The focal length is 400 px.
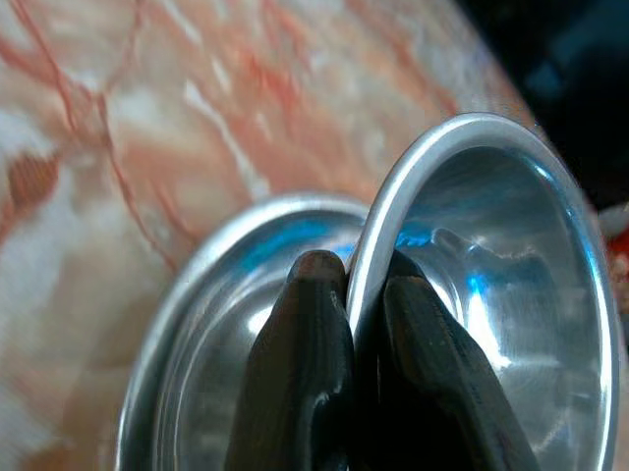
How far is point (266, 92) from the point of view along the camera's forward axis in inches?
9.45

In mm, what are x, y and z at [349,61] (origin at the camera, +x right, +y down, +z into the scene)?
(27, -143, 332)

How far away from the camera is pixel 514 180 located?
0.430 ft

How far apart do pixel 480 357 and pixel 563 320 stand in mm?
108

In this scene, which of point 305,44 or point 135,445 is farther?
point 305,44

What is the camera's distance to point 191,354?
0.140 meters

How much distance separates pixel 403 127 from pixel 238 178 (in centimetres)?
20.0

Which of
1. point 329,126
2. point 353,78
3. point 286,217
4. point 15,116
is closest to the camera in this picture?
point 15,116

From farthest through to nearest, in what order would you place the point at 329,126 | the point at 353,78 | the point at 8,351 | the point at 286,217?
the point at 353,78, the point at 329,126, the point at 286,217, the point at 8,351

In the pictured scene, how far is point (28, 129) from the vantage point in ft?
0.468

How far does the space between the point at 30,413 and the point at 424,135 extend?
129 millimetres

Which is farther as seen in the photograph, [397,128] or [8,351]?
[397,128]

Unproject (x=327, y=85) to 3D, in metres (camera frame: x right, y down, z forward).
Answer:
(0.008, -0.108, 0.291)

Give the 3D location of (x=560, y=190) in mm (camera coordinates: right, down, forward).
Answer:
(82, -14, 133)

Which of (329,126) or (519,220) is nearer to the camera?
(519,220)

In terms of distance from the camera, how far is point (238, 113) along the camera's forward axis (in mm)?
216

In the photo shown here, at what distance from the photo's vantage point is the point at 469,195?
5.43 inches

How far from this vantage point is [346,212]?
0.219 m

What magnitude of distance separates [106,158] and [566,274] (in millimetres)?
181

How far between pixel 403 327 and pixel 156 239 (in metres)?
0.117

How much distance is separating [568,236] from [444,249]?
0.141 feet

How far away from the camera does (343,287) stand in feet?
0.258

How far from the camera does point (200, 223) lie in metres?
0.169
